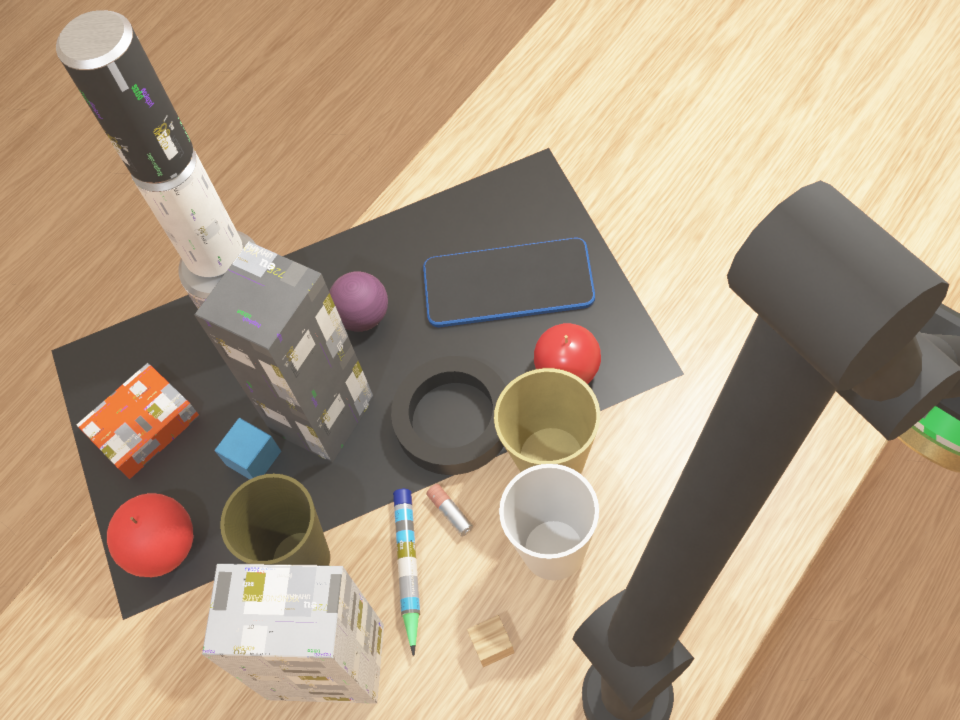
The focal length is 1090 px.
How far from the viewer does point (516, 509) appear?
2.897ft

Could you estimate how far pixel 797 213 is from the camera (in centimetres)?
39.2

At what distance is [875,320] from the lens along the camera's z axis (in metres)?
0.373

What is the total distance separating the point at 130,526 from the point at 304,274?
0.271 meters

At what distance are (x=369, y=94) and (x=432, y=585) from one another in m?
1.543

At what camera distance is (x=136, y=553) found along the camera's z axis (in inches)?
35.51

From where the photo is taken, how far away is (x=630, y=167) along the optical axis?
1107 mm

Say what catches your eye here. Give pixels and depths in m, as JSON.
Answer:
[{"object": "cup", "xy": [274, 524], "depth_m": 0.927}]

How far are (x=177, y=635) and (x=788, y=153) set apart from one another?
2.425 feet

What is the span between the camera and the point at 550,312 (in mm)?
1035

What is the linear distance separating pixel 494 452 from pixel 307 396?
0.180m

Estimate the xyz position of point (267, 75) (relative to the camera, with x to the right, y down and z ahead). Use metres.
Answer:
(-0.452, -0.605, 2.316)

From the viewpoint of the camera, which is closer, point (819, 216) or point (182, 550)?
point (819, 216)

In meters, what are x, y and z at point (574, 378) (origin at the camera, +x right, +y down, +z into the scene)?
(0.078, 0.015, 0.901)

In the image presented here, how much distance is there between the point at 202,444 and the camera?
39.68 inches

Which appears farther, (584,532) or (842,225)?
(584,532)

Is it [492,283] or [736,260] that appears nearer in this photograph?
[736,260]

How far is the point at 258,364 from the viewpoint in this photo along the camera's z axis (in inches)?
33.05
